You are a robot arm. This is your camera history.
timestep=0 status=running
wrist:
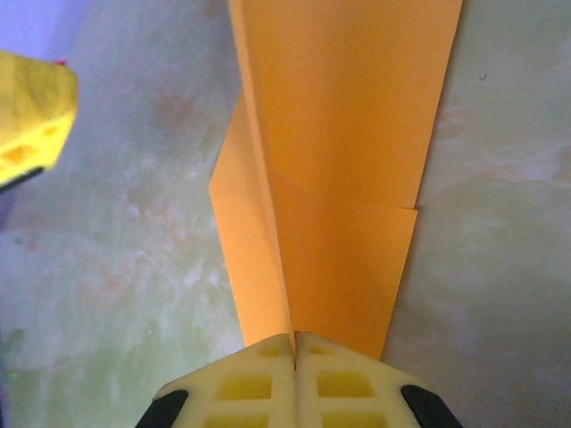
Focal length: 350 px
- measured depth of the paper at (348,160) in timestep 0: 109 millimeters
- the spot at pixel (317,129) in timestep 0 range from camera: 121 millimeters
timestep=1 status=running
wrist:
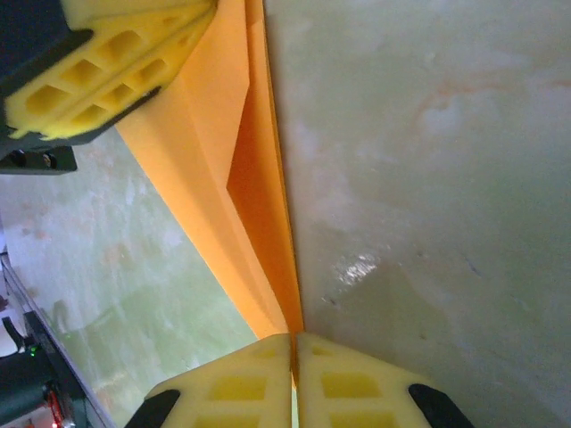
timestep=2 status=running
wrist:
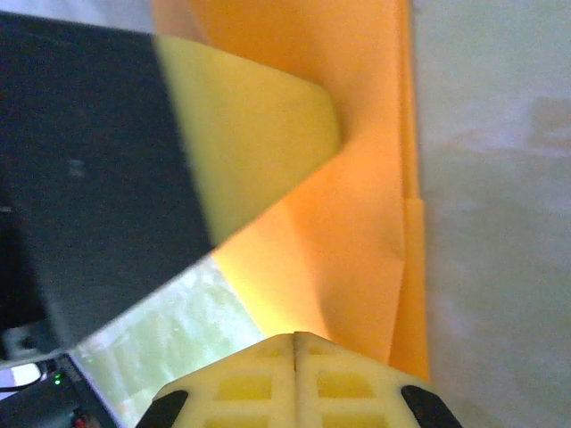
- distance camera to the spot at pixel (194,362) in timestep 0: 137 millimeters
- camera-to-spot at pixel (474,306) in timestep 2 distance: 71 millimeters
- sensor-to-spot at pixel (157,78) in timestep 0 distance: 239 millimeters
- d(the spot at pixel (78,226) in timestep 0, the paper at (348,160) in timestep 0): 249 millimeters
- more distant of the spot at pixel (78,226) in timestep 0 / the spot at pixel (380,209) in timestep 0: the spot at pixel (78,226) in timestep 0
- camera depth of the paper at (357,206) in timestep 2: 85 millimeters
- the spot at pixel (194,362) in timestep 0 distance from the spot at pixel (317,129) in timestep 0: 101 millimeters
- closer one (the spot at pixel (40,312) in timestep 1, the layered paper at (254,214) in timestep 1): the layered paper at (254,214) in timestep 1
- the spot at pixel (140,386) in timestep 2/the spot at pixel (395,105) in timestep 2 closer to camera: the spot at pixel (395,105) in timestep 2
